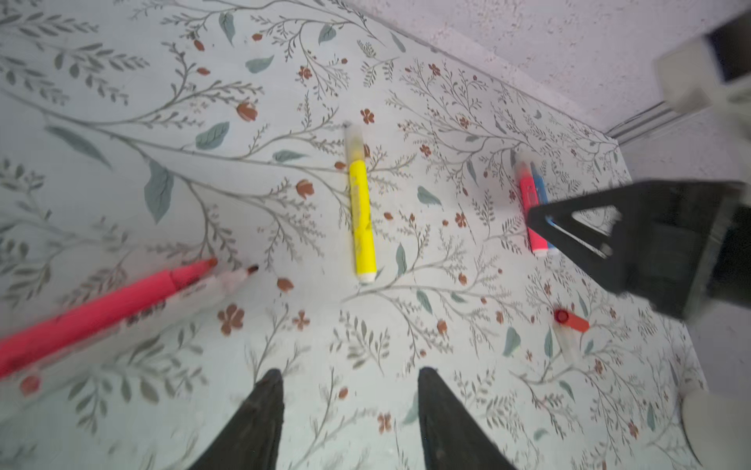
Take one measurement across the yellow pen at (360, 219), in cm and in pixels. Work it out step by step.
Actual size ≈ 14.1 cm
Edges: (352, 126), (367, 282)
Size in pixels = sqrt((367 - 352)^2 + (282 - 126)^2) = 157 px
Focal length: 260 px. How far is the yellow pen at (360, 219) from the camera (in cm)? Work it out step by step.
Depth = focal length * actual size / size in pixels = 260 * 14.1 / 157 = 23.4 cm
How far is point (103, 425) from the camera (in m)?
0.133
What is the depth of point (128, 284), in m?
0.153
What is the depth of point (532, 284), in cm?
30.6
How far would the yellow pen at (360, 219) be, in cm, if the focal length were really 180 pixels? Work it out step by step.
Depth = focal length * actual size / size in pixels = 180 * 14.1 / 157 = 16.2 cm
